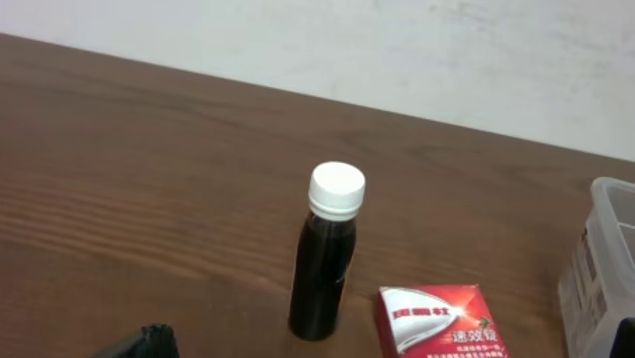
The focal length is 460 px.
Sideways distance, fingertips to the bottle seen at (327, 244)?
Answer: Left 31 mm.
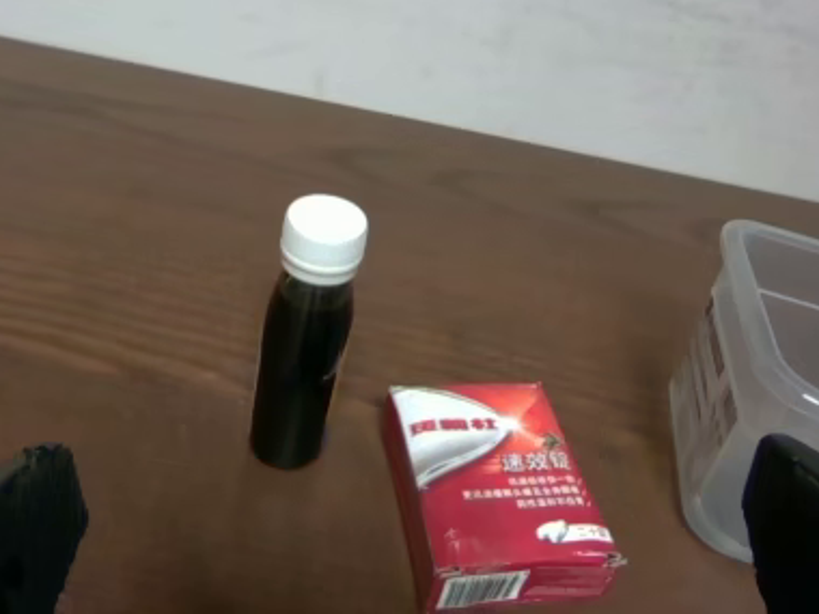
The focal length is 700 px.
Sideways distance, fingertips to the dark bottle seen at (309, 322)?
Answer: Left 32 mm.
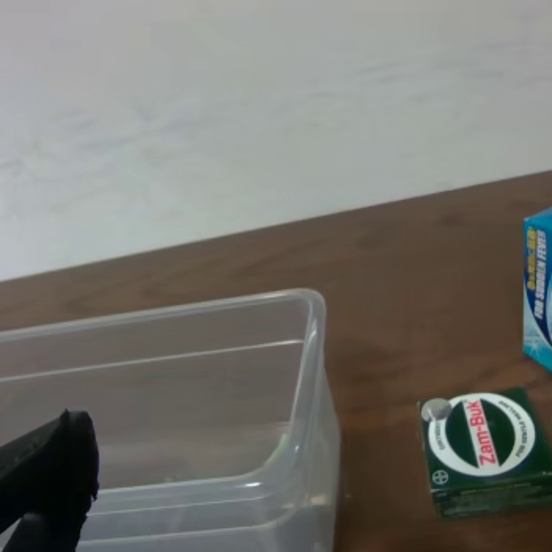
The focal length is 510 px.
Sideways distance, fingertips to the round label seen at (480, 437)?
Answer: Right 69 mm.
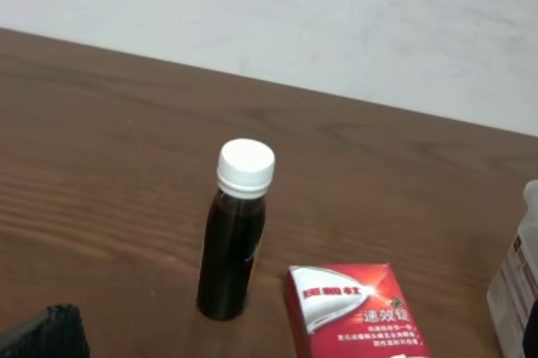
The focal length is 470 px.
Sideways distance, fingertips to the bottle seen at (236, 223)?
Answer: Left 31 mm.
